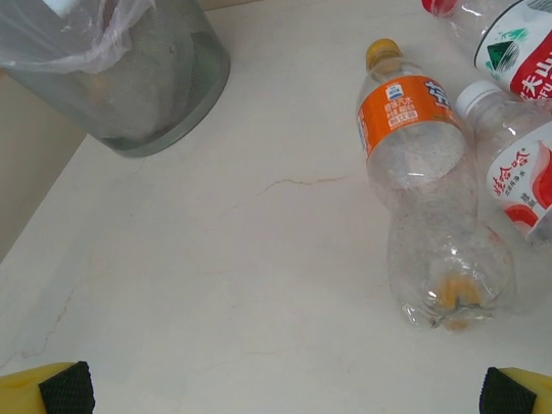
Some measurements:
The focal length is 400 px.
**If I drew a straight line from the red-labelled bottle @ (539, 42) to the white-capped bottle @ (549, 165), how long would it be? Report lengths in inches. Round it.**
They're about 4 inches apart.

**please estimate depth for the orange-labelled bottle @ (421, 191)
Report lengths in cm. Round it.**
It's about 25 centimeters away.

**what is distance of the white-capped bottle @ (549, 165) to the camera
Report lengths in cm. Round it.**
Approximately 22 centimeters.

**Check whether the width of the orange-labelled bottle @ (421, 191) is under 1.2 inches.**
no

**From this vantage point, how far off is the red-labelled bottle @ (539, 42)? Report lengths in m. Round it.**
The red-labelled bottle @ (539, 42) sits about 0.28 meters away.

